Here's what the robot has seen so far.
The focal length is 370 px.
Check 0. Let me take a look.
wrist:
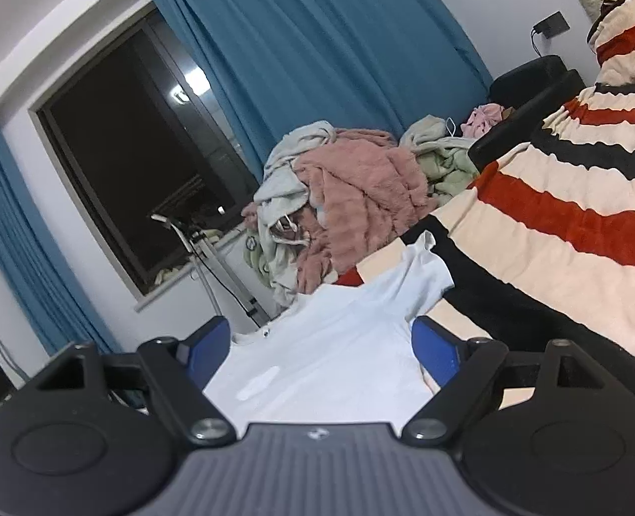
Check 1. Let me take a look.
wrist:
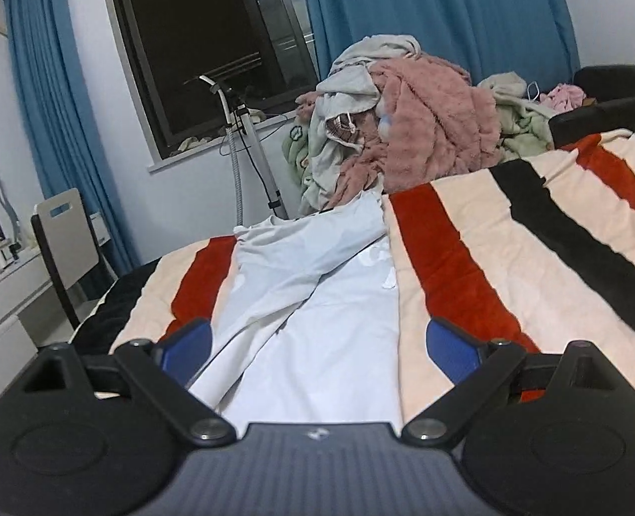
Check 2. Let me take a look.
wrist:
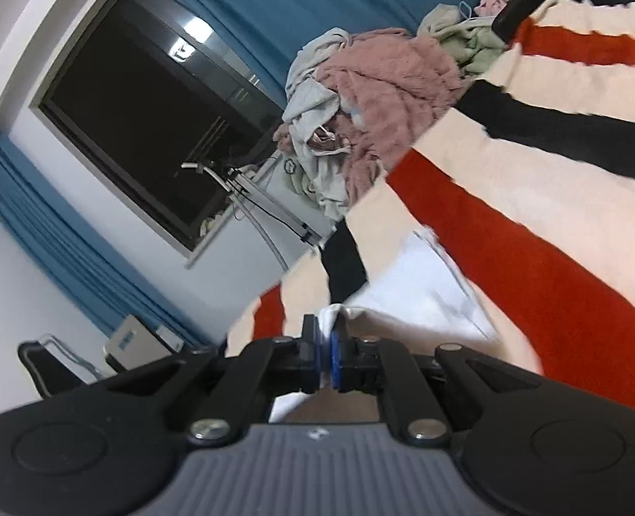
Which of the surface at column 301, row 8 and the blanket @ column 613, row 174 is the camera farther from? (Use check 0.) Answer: surface at column 301, row 8
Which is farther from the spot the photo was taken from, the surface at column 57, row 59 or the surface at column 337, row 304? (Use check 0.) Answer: surface at column 57, row 59
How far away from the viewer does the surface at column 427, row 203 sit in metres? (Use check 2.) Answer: 0.57
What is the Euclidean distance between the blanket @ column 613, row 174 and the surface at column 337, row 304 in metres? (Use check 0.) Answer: 0.57
